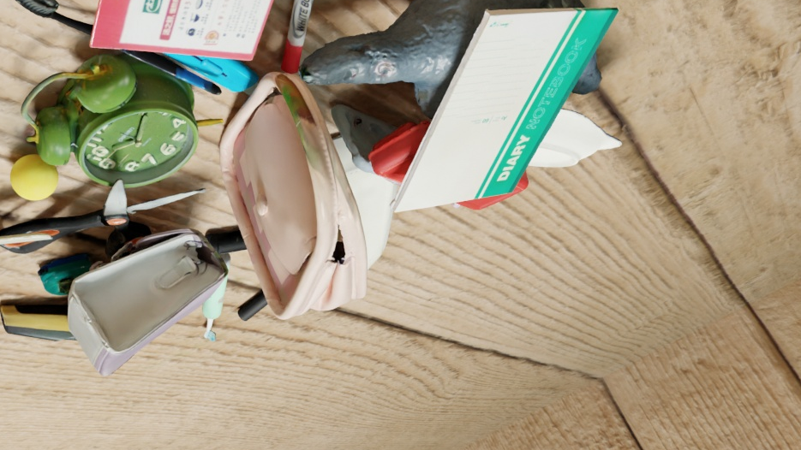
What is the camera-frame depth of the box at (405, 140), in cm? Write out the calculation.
Edge pixels: (331, 116), (528, 185)
Actual span across the line of sight ≈ 21.3 cm
Span in the image = √((528 - 331)² + (185 - 116)²) = 209 px
Focal length ≈ 790 px
Distance = focal length × actual span / span in the image = 790 × 21.3 / 209 = 80.5 cm
